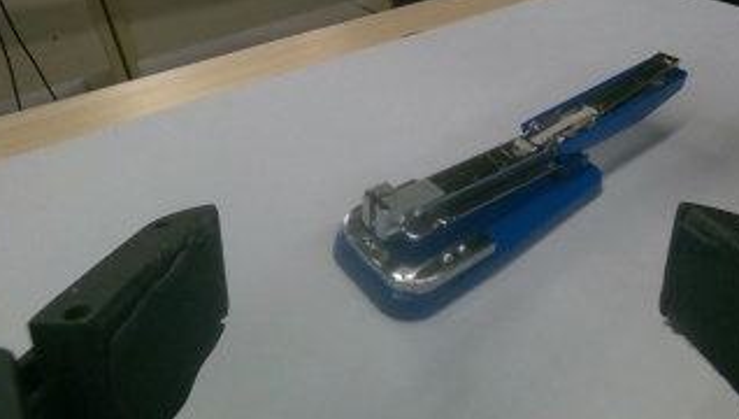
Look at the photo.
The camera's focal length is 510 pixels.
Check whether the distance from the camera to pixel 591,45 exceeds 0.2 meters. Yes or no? yes
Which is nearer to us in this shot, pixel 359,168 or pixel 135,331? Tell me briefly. Pixel 135,331, by the look of it.
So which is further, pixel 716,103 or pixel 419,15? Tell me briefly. Pixel 419,15 lies farther out.
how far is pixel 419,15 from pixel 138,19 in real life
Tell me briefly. Approximately 1.065 meters.
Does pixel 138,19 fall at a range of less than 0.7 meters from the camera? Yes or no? no
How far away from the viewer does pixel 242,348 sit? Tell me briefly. Maybe 0.189 meters.
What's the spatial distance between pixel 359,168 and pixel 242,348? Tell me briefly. The distance is about 0.115 meters.
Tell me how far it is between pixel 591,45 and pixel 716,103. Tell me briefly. That's roughly 0.103 meters.
